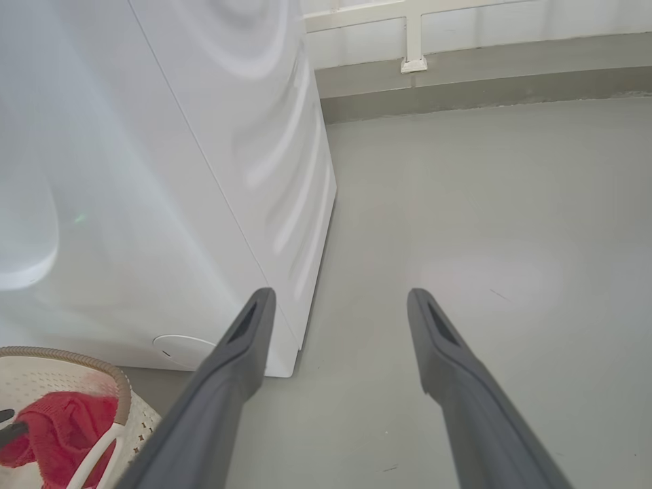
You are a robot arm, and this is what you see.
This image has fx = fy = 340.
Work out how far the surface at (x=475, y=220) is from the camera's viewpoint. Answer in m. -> Roughly 0.63 meters.
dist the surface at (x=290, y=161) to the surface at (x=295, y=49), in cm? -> Roughly 18 centimeters.
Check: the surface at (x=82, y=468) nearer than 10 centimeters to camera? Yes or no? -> No.
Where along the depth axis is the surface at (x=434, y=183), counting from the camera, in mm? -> Roughly 739 millimeters.
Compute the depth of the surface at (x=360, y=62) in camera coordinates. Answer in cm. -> Roughly 113 centimeters.
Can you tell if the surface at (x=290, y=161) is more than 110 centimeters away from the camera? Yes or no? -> No.
